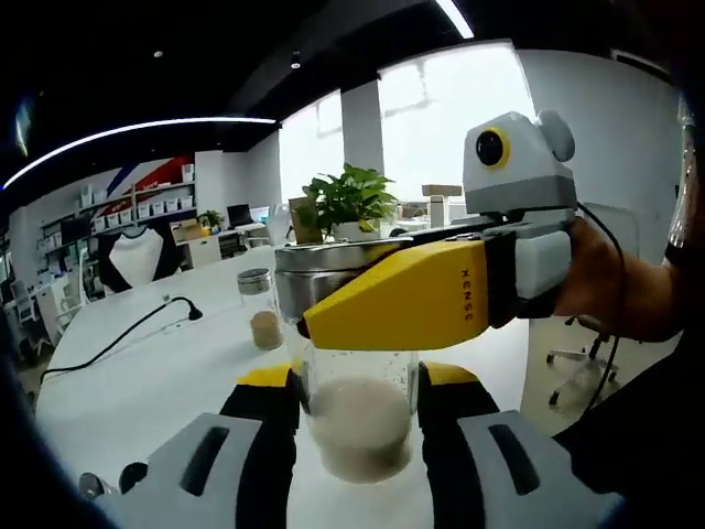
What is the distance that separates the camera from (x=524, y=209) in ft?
0.34

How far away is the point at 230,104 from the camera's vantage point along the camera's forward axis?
2.65 m

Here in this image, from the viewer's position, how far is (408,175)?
2.43 metres

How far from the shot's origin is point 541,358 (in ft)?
3.50

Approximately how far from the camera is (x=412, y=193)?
8.045ft

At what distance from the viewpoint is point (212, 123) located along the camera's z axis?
127.36 inches

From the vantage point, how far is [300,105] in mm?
3076

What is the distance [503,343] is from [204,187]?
5.34 meters

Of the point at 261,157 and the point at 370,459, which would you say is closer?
the point at 370,459

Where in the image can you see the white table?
[165,375]

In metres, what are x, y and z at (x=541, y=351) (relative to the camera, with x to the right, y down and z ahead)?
(1.241, 0.605, 1.136)

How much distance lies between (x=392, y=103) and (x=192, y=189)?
4.19 meters

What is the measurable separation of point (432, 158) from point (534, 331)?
1927 mm

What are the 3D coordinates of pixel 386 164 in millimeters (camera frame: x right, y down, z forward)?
(306, -1142, 2532)

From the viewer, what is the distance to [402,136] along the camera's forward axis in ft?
7.63

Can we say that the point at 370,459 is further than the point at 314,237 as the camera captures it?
No

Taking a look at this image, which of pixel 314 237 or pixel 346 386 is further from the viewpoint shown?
pixel 314 237

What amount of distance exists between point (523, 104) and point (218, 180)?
5422 mm
